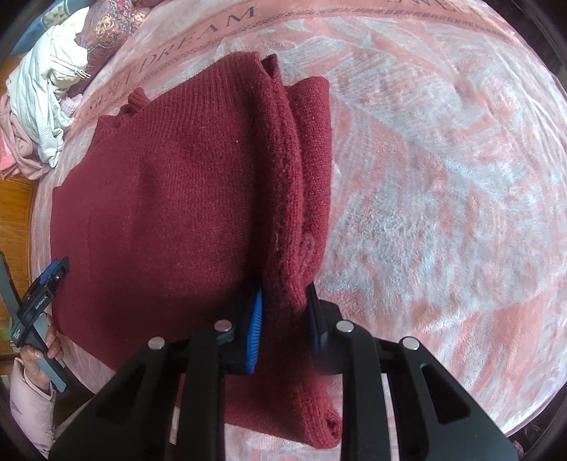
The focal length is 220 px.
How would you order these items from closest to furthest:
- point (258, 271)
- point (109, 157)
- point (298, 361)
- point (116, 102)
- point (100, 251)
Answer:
point (298, 361) → point (258, 271) → point (100, 251) → point (109, 157) → point (116, 102)

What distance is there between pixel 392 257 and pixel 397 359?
0.06m

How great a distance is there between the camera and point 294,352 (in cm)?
9.9

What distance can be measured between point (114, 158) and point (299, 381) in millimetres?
247

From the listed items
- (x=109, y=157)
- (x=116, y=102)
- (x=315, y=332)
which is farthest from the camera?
(x=116, y=102)

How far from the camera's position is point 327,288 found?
12.2 cm

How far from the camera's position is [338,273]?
12.1cm

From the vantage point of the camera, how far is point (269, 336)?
105mm

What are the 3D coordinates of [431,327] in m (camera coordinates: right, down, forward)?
(0.090, 0.059, 0.102)

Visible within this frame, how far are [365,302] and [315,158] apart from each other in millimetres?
85

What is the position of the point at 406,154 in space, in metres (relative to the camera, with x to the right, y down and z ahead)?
(0.077, -0.048, 0.117)

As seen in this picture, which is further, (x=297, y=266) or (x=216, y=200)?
(x=216, y=200)

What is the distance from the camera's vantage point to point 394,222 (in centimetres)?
11.5

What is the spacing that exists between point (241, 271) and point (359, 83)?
0.15 meters

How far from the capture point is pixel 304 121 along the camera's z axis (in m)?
0.11

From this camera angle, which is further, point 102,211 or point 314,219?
point 102,211

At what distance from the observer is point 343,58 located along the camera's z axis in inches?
5.31

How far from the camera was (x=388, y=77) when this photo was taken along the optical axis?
0.12 meters

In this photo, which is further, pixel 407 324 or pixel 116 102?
pixel 116 102

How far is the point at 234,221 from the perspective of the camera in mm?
122

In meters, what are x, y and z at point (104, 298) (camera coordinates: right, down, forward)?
(-0.159, 0.060, 0.140)

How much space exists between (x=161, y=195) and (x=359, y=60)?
0.18 meters

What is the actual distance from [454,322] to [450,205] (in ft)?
0.24
